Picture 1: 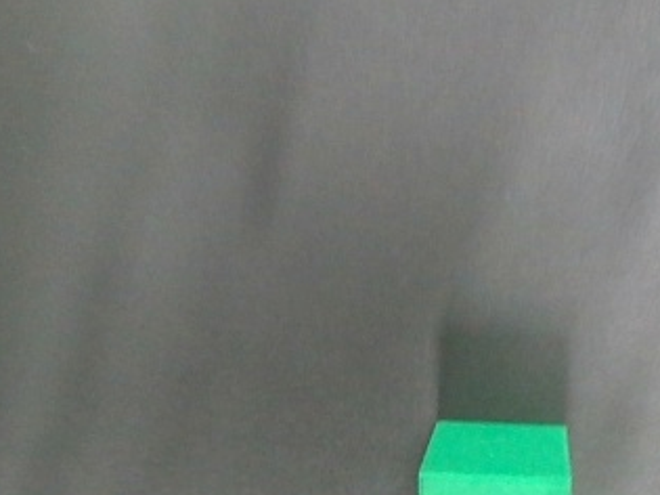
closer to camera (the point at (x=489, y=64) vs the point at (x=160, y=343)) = point at (x=489, y=64)
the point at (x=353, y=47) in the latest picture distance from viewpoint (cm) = 20.3
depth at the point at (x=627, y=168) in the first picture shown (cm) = 19.1
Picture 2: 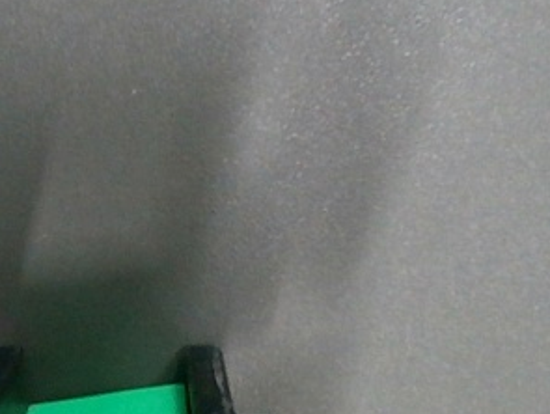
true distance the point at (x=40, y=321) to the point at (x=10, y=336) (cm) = 0.7
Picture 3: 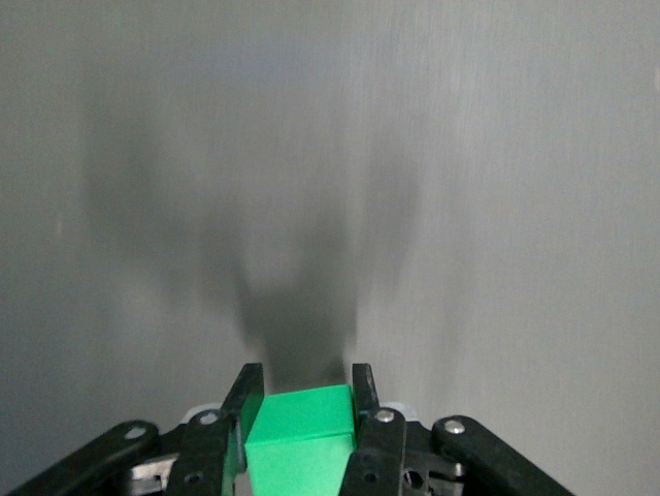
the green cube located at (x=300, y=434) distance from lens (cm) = 12.2
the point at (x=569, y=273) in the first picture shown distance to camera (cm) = 19.8
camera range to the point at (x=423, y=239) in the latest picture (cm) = 16.9
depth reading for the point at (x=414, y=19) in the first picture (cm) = 19.9
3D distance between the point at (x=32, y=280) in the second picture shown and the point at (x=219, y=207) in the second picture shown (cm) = 4.2
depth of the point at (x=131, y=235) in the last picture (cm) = 16.9
